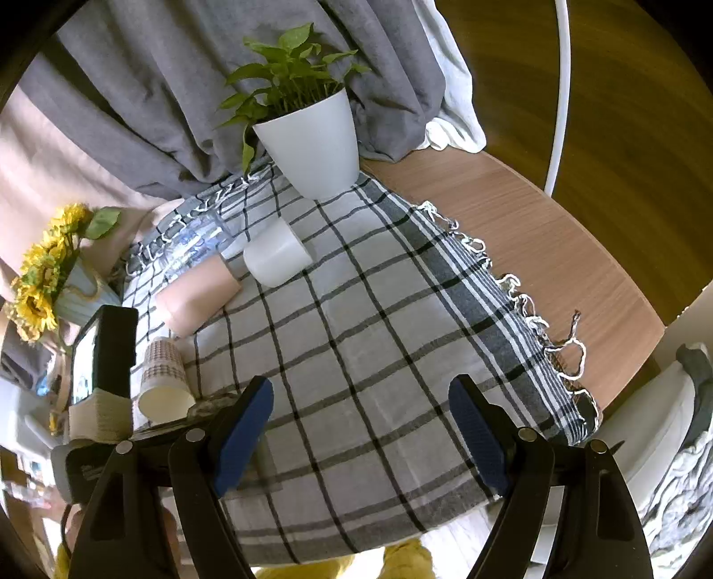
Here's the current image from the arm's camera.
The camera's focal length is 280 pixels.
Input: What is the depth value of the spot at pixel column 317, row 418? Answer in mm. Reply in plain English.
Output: The estimated depth of the spot at pixel column 317, row 418 from the camera is 227mm.
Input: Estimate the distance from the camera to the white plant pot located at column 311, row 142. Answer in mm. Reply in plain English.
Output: The distance from the camera to the white plant pot located at column 311, row 142 comes out to 302mm.
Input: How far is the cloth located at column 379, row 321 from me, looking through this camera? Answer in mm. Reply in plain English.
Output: The cloth located at column 379, row 321 sits 262mm from the camera.
